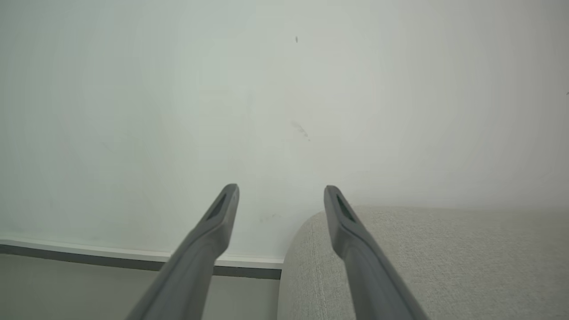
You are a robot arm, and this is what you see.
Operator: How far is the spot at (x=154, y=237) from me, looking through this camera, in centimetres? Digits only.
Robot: 57.5
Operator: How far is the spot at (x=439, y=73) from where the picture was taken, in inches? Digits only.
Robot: 15.2
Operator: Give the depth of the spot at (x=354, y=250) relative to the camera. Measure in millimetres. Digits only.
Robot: 74
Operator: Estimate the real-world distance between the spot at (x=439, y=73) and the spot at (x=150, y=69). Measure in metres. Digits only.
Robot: 0.542
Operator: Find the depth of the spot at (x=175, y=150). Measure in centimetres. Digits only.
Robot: 46.9
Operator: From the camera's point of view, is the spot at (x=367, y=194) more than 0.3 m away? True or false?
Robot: true
